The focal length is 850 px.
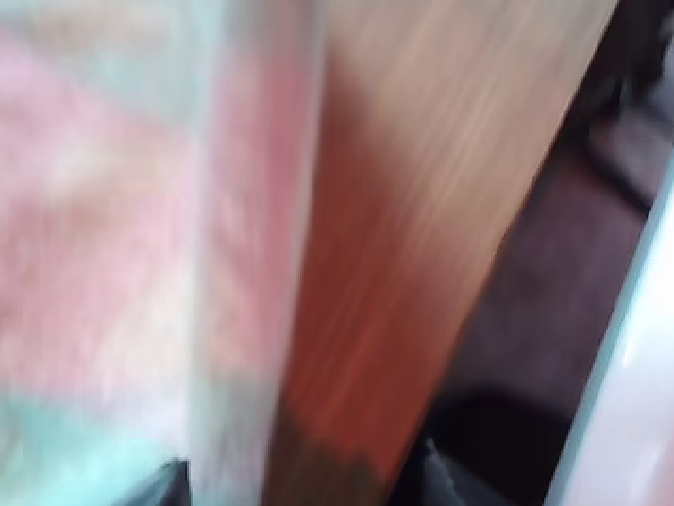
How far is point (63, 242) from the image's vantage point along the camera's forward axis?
8.23 inches

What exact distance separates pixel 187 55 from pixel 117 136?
1.28 inches

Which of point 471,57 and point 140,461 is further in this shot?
point 471,57

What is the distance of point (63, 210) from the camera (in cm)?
21.4

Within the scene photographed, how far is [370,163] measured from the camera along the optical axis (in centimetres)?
23.1

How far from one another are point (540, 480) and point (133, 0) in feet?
0.565

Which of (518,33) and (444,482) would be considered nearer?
(444,482)

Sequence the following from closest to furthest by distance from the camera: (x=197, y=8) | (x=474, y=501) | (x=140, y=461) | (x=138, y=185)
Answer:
(x=474, y=501)
(x=140, y=461)
(x=138, y=185)
(x=197, y=8)

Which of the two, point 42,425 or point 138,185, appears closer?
point 42,425

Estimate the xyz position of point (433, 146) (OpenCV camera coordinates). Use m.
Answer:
(0.026, -0.029, 0.235)

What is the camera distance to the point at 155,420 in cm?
18.7

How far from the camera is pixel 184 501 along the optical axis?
0.387 ft

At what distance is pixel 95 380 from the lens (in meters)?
0.191

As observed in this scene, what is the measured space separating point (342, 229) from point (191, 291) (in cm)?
4.3

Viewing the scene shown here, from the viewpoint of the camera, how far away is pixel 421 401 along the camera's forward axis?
0.200 metres

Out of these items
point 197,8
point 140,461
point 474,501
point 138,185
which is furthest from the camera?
point 197,8

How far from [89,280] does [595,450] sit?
0.125 metres

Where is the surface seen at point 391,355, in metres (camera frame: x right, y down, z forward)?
(0.013, 0.025, 0.205)

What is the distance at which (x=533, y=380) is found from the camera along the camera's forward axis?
0.209 meters

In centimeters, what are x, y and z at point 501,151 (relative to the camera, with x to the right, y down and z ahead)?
(4.4, -2.7, 23.6)

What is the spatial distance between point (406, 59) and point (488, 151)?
0.121 feet

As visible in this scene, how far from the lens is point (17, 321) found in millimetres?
197

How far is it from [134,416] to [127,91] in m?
0.094
